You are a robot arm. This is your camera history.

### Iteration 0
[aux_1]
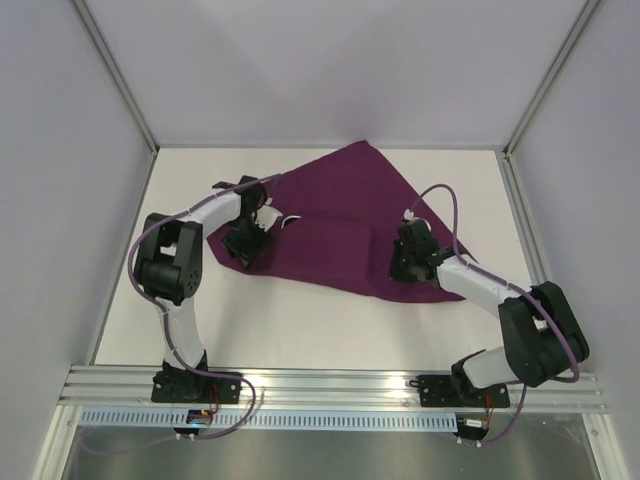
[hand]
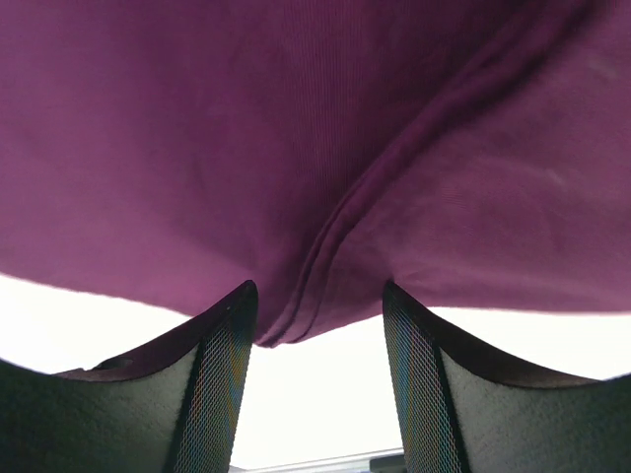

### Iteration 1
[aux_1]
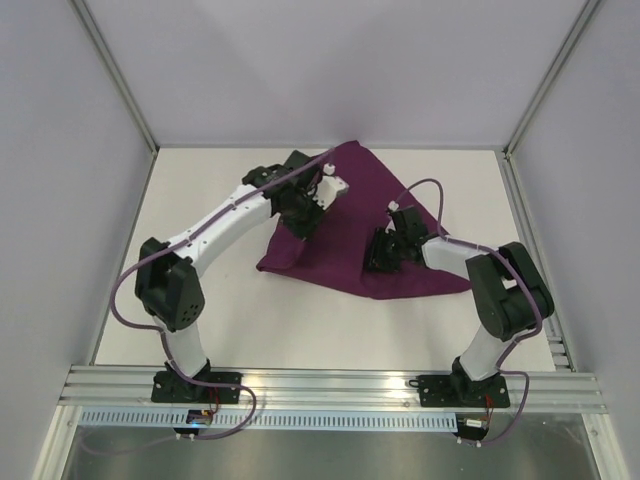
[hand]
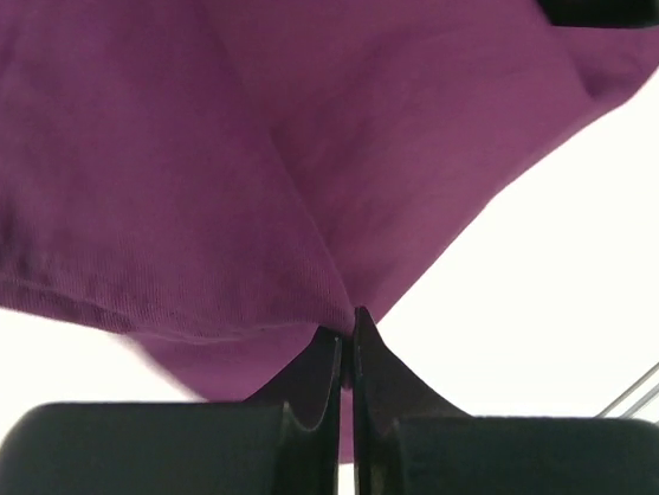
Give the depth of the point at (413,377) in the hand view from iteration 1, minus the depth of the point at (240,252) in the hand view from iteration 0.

-59 millimeters

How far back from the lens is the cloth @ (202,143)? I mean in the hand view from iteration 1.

202 millimeters

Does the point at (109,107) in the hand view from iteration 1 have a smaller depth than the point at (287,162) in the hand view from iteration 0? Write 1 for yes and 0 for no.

0

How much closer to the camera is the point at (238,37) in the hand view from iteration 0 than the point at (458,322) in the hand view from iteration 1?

224 millimeters

